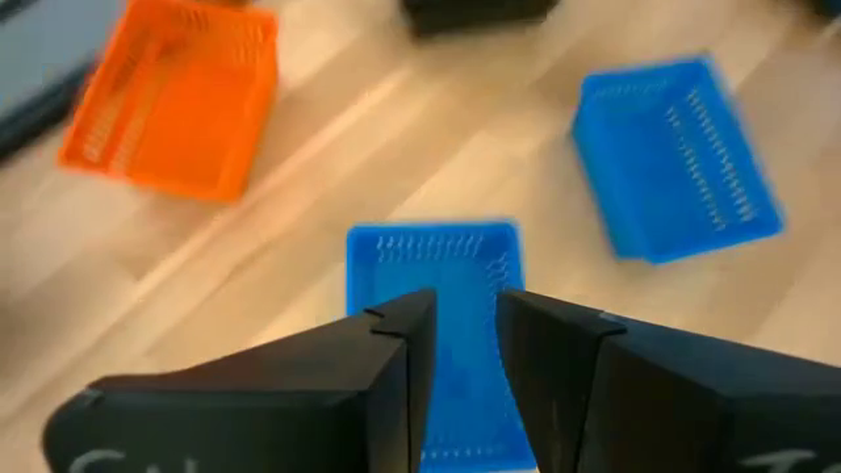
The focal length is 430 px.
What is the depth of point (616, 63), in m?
0.414
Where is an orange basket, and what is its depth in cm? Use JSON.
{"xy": [176, 103], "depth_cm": 35.8}
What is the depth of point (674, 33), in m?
0.431
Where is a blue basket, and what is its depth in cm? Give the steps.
Pixel: (685, 199)
Edges: (637, 68), (703, 251)
Size in pixels = sqrt((703 - 637)^2 + (251 - 68)^2) = 195 px
Actual size: about 15.8 cm
Distance = focal length * actual size / size in pixels = 430 * 15.8 / 195 = 34.8 cm
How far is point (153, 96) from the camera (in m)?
0.348
